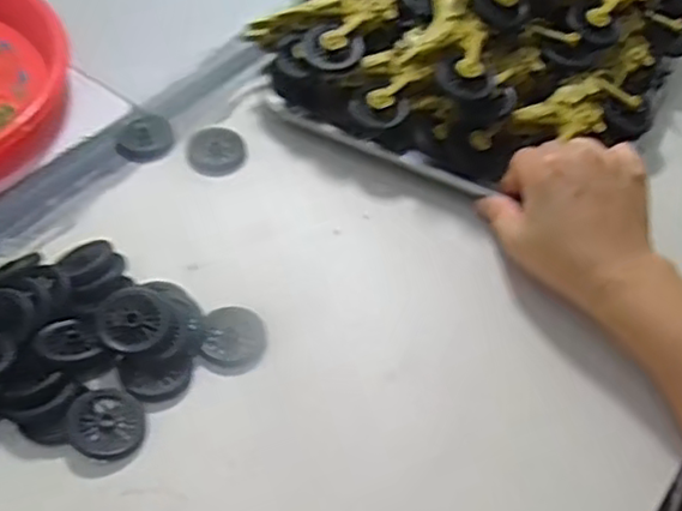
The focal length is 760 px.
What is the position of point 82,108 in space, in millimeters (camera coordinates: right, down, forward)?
(-178, -99, 558)

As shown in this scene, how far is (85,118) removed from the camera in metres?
0.555

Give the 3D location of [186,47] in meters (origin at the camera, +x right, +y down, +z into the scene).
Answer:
(-0.159, -0.213, 0.841)

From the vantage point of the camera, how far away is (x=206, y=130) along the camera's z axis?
0.542 meters

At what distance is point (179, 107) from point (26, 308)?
8.20 inches

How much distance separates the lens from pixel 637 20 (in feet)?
1.858

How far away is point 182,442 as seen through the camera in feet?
1.275

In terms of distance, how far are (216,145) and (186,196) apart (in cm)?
4.9

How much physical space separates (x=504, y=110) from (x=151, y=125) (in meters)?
0.239

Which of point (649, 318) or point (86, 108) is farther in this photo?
point (86, 108)

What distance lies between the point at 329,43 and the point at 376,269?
0.148 meters

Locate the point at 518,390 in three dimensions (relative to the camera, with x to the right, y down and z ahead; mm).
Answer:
(102, 78, 422)

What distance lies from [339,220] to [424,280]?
71 mm

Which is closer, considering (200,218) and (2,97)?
(200,218)

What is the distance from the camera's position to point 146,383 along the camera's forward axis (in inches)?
16.04

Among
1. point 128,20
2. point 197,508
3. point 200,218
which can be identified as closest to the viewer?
point 197,508

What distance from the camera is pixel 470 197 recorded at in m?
0.504

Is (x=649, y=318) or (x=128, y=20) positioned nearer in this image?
(x=649, y=318)

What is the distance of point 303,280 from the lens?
1.522ft

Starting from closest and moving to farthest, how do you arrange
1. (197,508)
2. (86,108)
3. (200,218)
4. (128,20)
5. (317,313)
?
(197,508) → (317,313) → (200,218) → (86,108) → (128,20)

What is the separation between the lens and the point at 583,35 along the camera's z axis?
0.534 metres

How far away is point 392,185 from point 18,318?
24.4 cm

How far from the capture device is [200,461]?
15.01 inches
